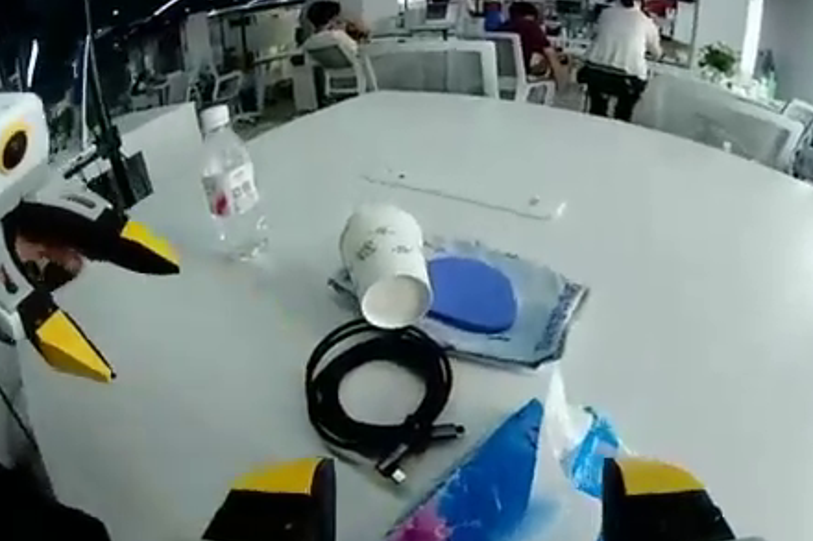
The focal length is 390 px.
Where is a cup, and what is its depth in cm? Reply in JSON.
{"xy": [383, 257], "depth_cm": 28.6}
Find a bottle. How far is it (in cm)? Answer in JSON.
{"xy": [228, 168], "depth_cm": 34.6}
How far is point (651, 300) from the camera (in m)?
0.36
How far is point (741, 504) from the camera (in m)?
0.19
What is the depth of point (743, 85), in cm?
244.2
